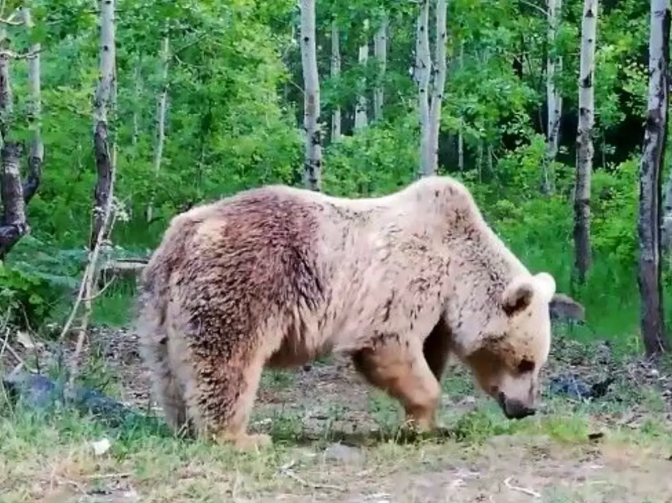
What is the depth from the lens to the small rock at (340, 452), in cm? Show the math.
Edge pixels: (325, 449), (361, 457)
Physical size across the view ≈ 19.0 cm
Size in the image = √((361 − 325)² + (457 − 449)²) = 37 px
Focal length ≈ 1170 px
Distance = focal length × physical size / size in the image = 1170 × 19.0 / 37 = 600.8 cm
